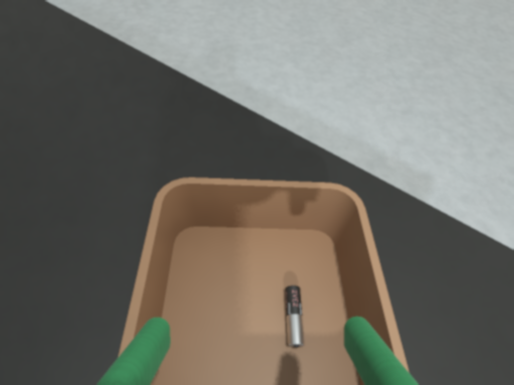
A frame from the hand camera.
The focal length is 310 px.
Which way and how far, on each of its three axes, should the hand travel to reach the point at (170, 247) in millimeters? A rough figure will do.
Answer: 84 mm left, then 15 mm up, then 147 mm forward
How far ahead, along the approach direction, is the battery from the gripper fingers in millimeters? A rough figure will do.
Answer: 114 mm
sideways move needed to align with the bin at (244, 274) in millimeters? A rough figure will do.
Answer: 12 mm left
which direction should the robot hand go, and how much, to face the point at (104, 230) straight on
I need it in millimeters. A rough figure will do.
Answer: 159 mm left, then 28 mm up
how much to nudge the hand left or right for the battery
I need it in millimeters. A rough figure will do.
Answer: 33 mm right
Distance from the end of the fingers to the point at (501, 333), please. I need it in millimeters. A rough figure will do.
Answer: 274 mm
